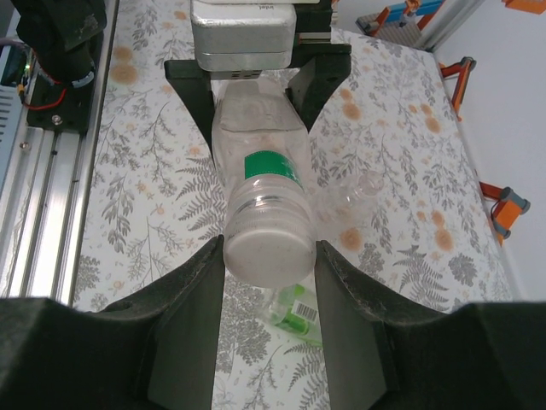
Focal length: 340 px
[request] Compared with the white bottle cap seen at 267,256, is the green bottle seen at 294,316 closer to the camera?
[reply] No.
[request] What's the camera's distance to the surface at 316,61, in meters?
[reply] Roughly 0.194 meters from the viewpoint.
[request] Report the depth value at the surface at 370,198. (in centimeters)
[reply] About 39.5 centimeters from the camera.
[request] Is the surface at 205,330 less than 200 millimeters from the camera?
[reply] Yes.
